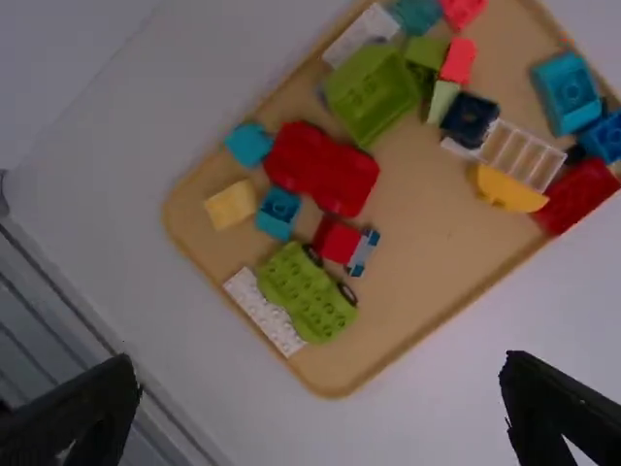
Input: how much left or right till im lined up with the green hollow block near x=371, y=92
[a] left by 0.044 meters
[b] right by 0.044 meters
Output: b
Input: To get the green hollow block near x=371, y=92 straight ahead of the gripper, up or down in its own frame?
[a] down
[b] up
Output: b
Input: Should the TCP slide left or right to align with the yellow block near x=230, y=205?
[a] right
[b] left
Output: b
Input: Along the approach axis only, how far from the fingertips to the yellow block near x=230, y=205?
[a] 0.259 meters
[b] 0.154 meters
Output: a
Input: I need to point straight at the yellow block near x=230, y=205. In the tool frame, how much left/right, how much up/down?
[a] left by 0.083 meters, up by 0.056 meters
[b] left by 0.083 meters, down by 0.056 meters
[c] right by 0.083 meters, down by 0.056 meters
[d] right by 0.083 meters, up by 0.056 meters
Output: b
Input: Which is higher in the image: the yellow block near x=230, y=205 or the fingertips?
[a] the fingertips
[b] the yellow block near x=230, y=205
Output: b
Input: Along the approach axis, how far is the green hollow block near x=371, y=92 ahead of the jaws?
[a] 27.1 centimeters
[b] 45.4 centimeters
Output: a
